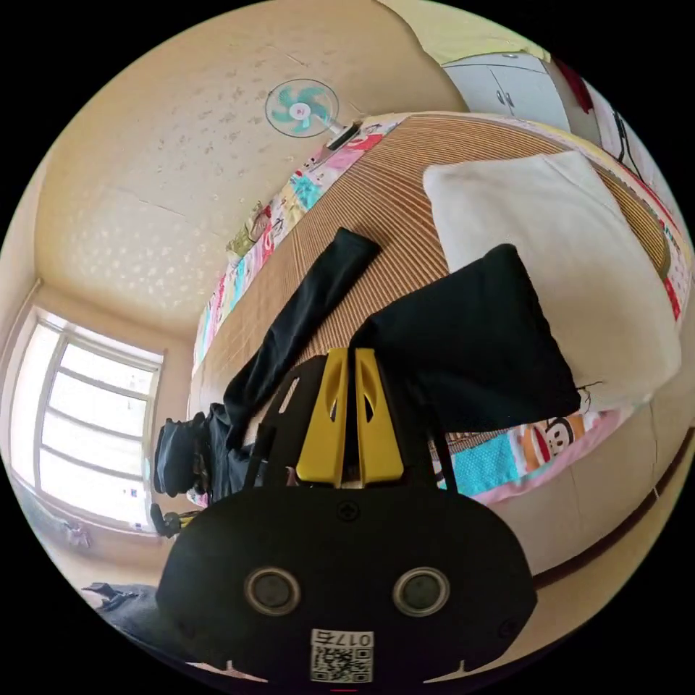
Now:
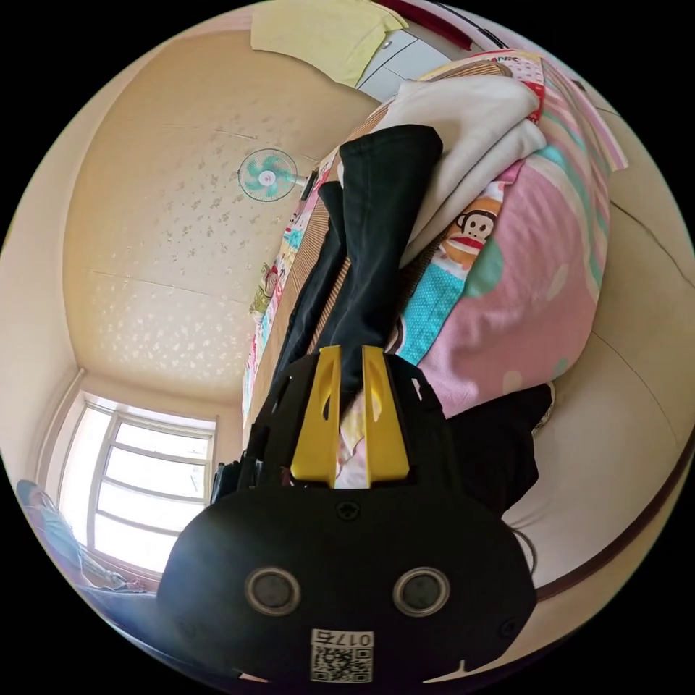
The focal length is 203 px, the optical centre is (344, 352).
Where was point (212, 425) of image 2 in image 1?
[159, 358]
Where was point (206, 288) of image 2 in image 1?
[185, 211]
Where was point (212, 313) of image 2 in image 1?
[184, 240]
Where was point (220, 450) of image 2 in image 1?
[164, 387]
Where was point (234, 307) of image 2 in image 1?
[210, 238]
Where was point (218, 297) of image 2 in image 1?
[195, 223]
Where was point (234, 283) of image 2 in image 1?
[218, 212]
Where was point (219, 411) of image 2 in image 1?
[169, 345]
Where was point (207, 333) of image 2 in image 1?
[173, 260]
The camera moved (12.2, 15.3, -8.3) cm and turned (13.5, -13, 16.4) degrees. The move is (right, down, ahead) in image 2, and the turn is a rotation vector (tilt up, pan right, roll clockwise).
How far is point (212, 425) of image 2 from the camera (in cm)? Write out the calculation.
Match in image 1: (159, 358)
Lens distortion: too large to triangulate
Depth: about 205.1 cm
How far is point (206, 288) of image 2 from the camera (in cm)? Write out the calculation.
Match in image 1: (185, 211)
Lens distortion: too large to triangulate
Depth: about 152.8 cm
